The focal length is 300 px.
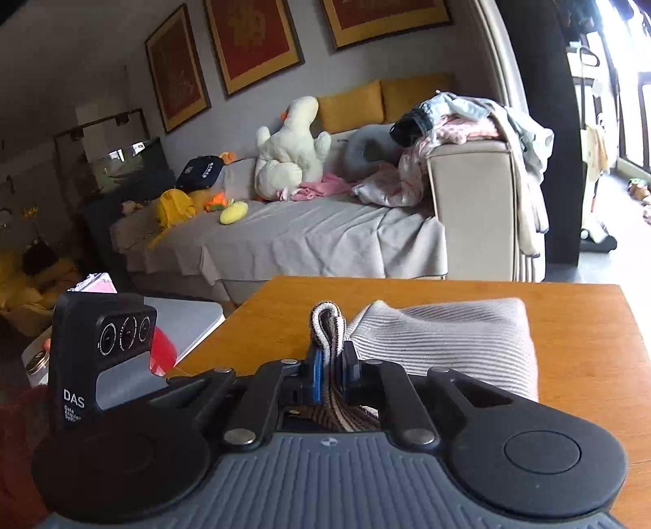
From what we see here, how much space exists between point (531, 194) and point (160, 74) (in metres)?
2.993

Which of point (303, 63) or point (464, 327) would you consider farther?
point (303, 63)

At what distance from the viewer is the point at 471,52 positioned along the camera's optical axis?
3.608 feet

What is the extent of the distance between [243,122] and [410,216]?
162.7 centimetres

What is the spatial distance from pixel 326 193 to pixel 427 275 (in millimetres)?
683

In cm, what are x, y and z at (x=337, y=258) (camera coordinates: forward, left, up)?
(103.3, -2.7, 5.8)

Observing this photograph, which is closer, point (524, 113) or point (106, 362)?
point (106, 362)

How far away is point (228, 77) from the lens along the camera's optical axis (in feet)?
5.841

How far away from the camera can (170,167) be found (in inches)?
99.67

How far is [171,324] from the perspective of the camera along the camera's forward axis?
749 millimetres

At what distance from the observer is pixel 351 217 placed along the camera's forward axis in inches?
40.77

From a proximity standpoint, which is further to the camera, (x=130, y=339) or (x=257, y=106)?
(x=257, y=106)

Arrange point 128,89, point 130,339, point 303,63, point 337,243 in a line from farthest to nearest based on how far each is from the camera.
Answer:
point 128,89
point 303,63
point 337,243
point 130,339

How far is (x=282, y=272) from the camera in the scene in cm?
120.6

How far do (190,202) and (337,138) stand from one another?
44.72 inches

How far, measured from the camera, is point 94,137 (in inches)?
78.75

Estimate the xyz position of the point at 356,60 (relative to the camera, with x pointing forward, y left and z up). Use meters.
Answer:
(1.394, -0.150, 1.211)

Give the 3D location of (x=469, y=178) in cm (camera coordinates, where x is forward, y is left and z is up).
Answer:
(72.3, -37.5, 26.0)

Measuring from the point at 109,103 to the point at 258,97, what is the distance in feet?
6.088

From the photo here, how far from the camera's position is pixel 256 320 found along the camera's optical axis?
451 millimetres

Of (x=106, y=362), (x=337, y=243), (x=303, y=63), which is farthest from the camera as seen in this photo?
(x=303, y=63)

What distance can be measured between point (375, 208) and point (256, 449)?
3.384ft

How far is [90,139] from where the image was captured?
1.975 meters
